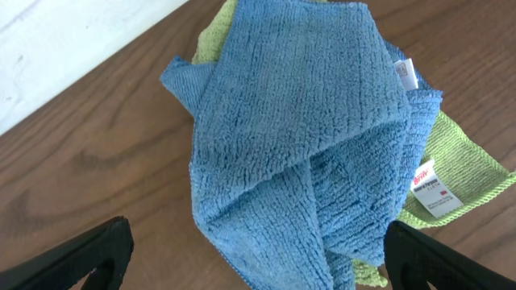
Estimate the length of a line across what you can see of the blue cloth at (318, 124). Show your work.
Physical span ≈ 16.4 cm
Endpoints: (199, 227), (392, 61)
Span in pixels = sqrt((392 - 199)^2 + (227 - 61)^2) = 255 px
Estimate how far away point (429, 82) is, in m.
0.198
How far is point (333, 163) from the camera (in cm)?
15.7
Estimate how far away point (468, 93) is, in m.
0.192
